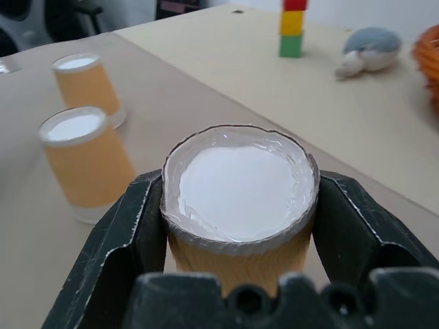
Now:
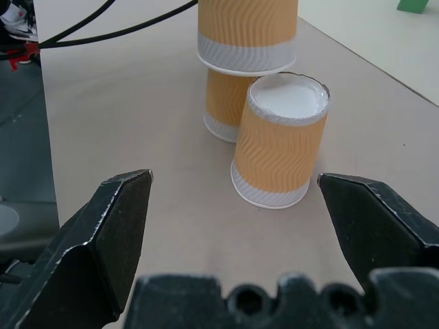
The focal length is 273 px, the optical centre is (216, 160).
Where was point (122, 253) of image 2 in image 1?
on the gripper
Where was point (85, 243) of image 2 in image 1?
on the gripper
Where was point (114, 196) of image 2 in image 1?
on the gripper
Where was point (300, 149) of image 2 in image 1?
hidden
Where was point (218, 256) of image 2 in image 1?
out of view
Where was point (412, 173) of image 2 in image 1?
hidden
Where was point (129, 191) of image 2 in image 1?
on the gripper
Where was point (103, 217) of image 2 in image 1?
on the gripper
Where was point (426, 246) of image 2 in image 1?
on the gripper
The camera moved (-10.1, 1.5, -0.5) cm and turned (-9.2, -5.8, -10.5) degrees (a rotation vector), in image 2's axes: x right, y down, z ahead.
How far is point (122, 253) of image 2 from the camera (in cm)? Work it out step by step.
In image 1: it moves with the camera, so can't triangulate
Estimated depth: about 6.9 cm
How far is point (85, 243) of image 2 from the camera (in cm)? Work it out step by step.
In image 1: it moves with the camera, so can't triangulate
Estimated depth: about 5.6 cm
